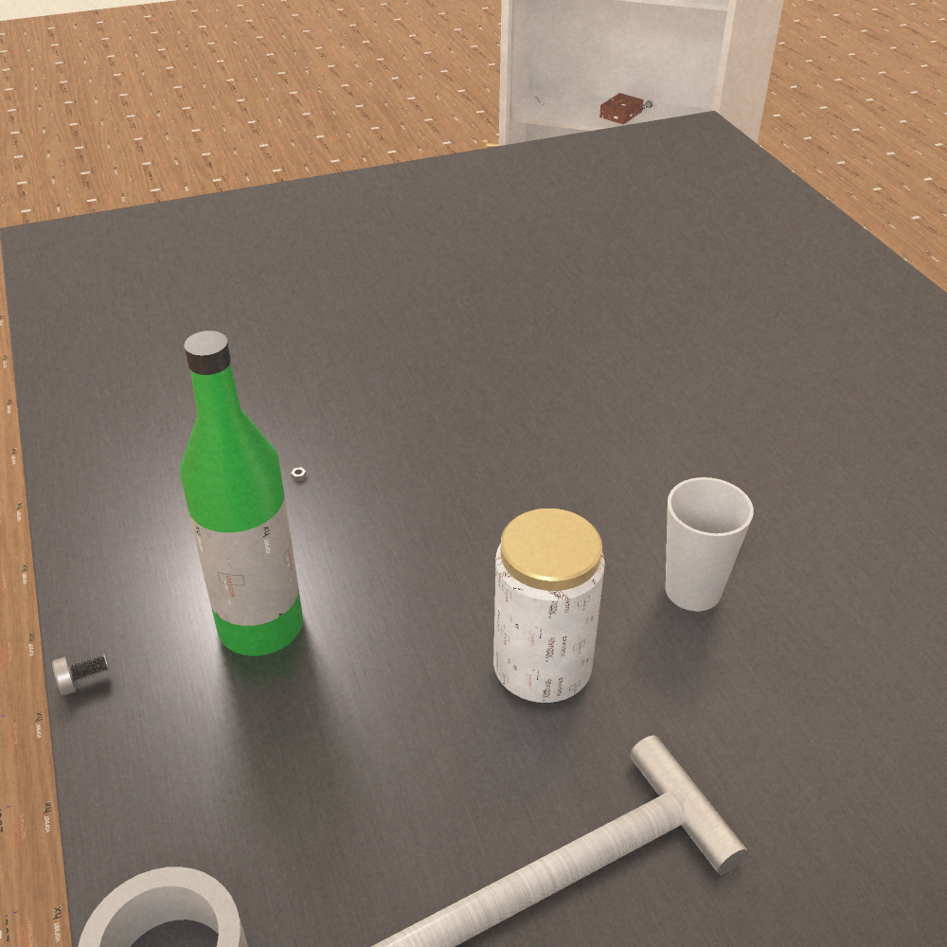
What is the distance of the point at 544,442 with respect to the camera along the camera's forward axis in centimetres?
115.8

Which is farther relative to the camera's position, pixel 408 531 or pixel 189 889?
pixel 408 531

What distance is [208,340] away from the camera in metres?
0.775

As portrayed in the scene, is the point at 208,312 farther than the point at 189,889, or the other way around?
the point at 208,312

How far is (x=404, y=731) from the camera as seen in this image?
888mm

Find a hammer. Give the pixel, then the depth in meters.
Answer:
(589,854), 0.782 meters

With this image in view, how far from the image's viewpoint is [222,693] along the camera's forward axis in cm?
91.5

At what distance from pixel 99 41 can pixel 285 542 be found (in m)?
4.194

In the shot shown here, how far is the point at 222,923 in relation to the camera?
0.719 meters

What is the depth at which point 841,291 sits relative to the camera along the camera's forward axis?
138.0 cm

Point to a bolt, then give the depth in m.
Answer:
(76, 671), 0.908 m

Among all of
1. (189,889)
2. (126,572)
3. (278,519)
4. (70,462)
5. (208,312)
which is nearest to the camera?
(189,889)

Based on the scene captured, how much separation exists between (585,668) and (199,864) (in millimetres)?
333

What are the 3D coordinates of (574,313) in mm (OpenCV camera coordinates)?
(123, -195, 1340)

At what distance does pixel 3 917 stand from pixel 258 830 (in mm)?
1138

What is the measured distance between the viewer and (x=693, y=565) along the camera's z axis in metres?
0.939

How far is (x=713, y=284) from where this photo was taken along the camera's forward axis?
1.390 metres

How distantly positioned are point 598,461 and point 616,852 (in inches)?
17.71

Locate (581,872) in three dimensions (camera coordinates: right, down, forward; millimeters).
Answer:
(77, 284, 779)
